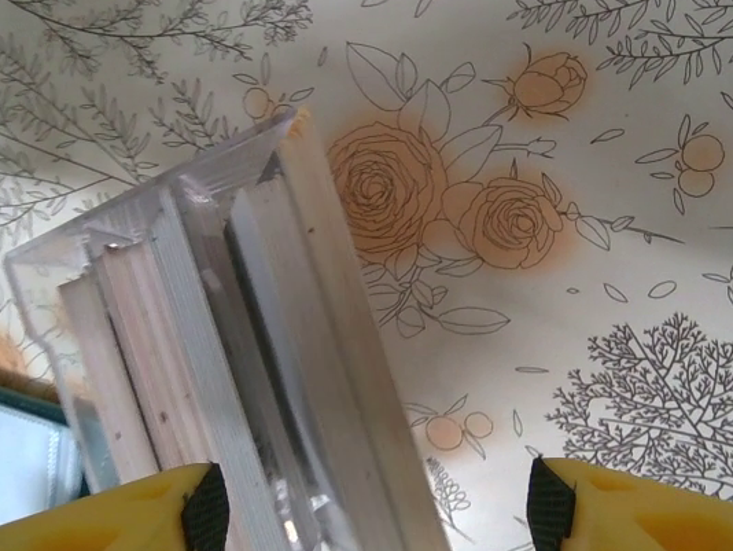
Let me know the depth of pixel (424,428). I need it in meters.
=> 0.167 meters.
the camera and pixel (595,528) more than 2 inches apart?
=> Yes
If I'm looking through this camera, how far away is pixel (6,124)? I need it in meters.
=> Somewhere near 0.196 meters.
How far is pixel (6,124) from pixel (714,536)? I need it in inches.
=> I get 9.3 inches.
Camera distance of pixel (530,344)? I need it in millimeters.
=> Roughly 157 millimeters.
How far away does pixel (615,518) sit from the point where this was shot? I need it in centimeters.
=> The depth is 6.7 centimeters.
